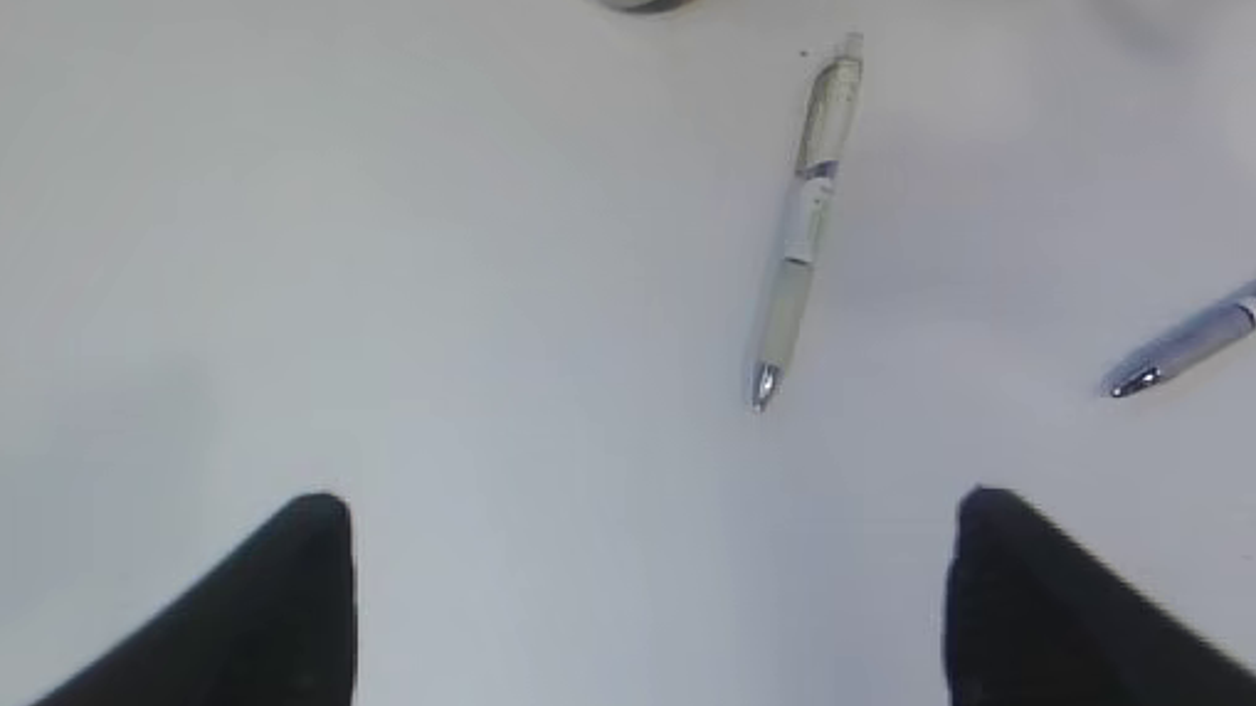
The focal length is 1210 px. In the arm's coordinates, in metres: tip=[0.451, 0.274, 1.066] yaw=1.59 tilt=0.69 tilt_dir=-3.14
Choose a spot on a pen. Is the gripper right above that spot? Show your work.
Pen: at (832, 102)
Where the gripper would land: (628, 633)
Offset right in the picture ≈ 0.074 m
Offset up in the picture ≈ 0.185 m
Picture right, in the arm's axes = (cos(yaw), sin(yaw)) = (cos(1.59), sin(1.59)) = (-0.019, 1.000)
Picture up, in the arm's axes = (-sin(yaw), cos(yaw)) = (-1.000, -0.019)
Move = offset right × picture right + offset up × picture up = 0.074 × (-0.019, 1.000) + 0.185 × (-1.000, -0.019) = (-0.186, 0.070) m
Goal = tip + move = (0.451, 0.274) + (-0.186, 0.070) = (0.265, 0.344) m
Length of the move = √((-0.186)² + 0.070²) = 0.199 m
Lined up (within 0.02 m)? 0.199 ≥ 0.02, so no
